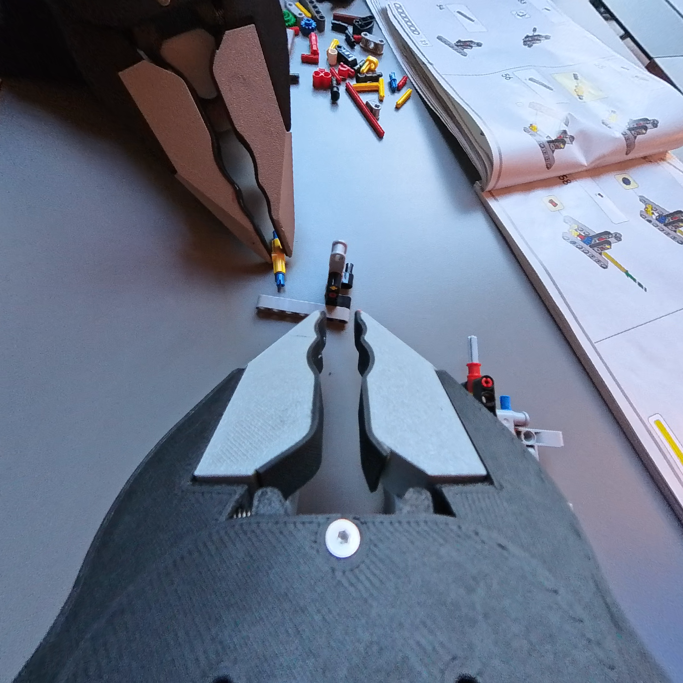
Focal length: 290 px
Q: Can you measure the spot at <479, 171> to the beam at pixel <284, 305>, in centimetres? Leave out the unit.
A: 17.7
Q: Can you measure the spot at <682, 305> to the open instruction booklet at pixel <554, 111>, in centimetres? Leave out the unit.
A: 17.0
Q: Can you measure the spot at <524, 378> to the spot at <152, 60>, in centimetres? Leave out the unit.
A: 25.5
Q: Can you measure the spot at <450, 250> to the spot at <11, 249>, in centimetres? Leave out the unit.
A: 27.6
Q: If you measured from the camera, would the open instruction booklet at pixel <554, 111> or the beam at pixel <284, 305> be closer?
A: beam
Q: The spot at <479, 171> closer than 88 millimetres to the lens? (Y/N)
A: N
